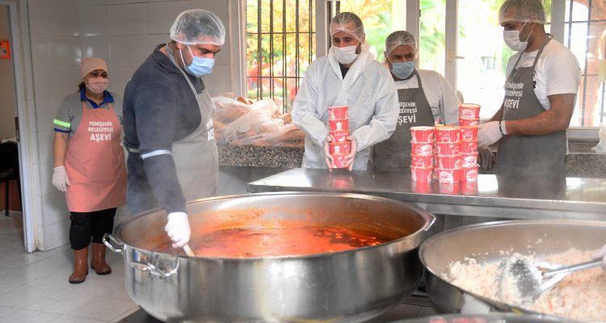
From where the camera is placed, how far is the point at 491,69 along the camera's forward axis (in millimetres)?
4488

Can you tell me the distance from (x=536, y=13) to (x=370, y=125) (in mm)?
1014

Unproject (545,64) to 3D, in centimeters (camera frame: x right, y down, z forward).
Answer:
(121, -48, 300)

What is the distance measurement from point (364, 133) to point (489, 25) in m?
1.90

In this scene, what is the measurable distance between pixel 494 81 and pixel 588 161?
1.15 metres

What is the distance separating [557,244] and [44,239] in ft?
14.9

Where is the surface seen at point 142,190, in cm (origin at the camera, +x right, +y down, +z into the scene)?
(-77, 14, 289)

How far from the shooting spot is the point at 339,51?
328cm

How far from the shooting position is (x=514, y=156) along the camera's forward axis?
321 cm

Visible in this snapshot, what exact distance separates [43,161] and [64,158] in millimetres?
773

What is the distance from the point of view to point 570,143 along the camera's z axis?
4066 mm

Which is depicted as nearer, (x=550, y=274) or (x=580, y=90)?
(x=550, y=274)

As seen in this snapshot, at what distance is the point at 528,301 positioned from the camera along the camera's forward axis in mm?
1514

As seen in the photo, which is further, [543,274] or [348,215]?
[348,215]

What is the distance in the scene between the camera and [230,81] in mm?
5000

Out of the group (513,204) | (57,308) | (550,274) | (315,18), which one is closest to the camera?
(550,274)

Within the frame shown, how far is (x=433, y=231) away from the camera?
2561mm

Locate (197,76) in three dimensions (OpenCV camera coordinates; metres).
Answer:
(-0.46, -0.37, 2.62)

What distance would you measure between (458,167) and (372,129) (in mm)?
800

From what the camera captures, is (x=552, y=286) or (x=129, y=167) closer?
(x=552, y=286)

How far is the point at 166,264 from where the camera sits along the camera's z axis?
1458mm

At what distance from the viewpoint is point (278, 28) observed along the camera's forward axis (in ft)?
16.4

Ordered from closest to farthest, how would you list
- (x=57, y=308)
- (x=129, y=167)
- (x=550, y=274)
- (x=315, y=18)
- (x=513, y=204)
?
1. (x=550, y=274)
2. (x=513, y=204)
3. (x=129, y=167)
4. (x=57, y=308)
5. (x=315, y=18)
